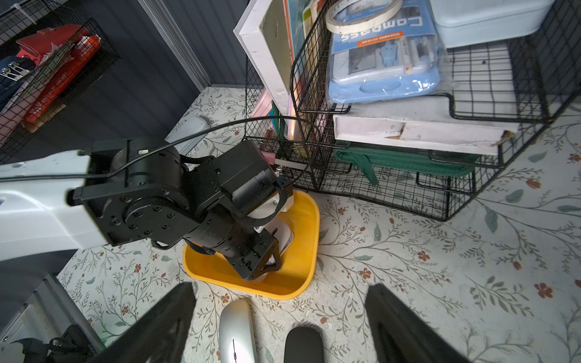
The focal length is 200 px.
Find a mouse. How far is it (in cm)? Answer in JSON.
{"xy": [234, 330], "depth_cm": 32.8}
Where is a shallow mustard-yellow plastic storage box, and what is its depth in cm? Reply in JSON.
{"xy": [285, 282], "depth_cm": 33.4}
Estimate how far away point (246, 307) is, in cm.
34.7
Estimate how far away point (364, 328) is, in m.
0.298
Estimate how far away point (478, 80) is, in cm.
19.7
